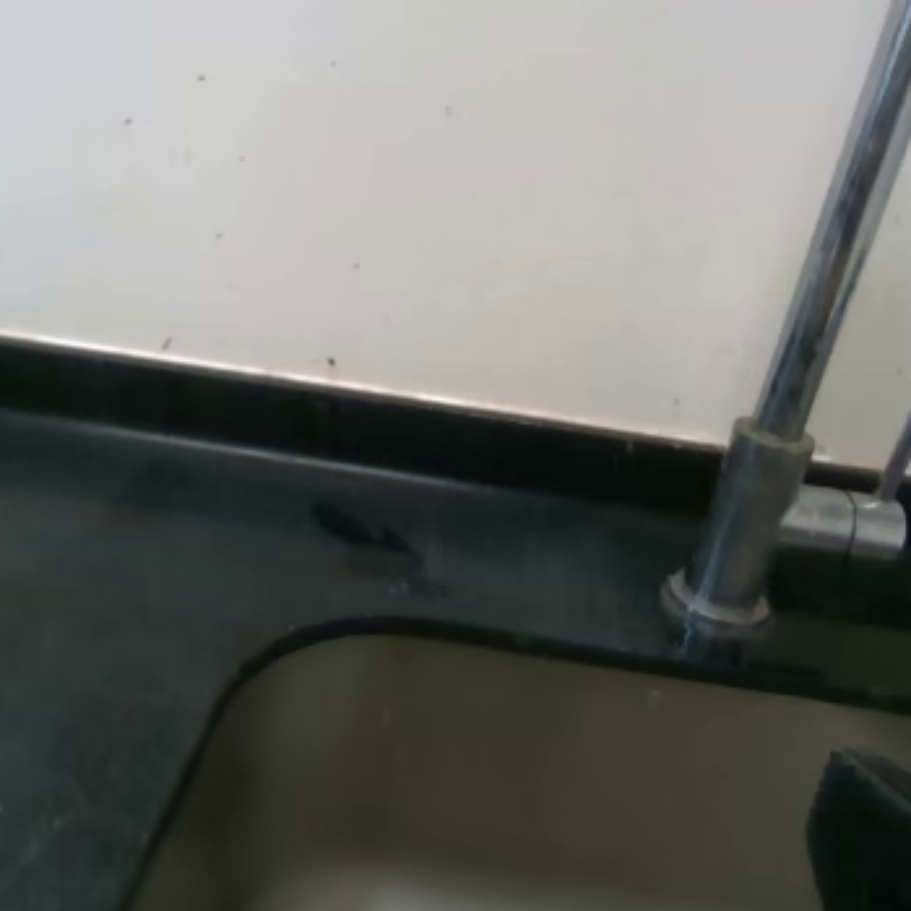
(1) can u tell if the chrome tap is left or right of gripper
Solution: right
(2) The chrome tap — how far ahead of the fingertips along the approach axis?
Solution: ~0.273 meters
